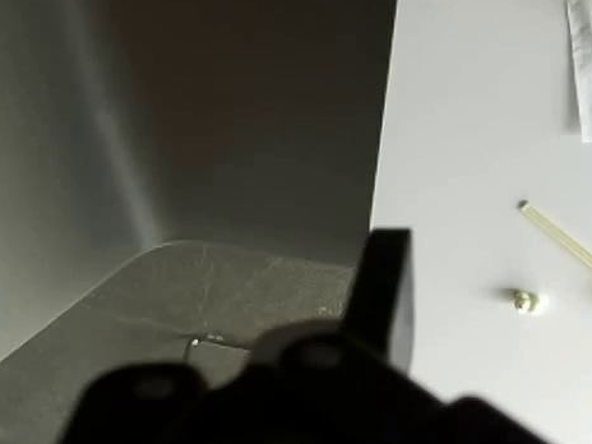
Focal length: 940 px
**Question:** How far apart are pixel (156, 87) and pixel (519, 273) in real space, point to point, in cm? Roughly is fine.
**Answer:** Looks like 50 centimeters.

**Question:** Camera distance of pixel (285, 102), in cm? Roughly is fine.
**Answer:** Looks like 98 centimeters.

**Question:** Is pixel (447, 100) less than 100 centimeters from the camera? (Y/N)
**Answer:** Y

